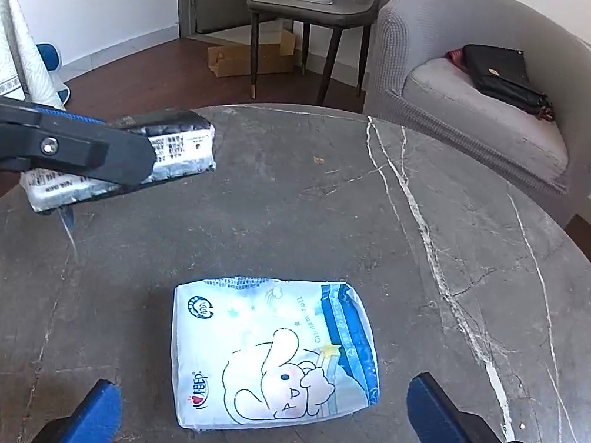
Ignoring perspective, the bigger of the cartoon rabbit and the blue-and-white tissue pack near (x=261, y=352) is the blue-and-white tissue pack.
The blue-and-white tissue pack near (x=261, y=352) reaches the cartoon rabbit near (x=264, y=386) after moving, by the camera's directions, 0.0 in to the right, 0.4 in down and 0.4 in back.
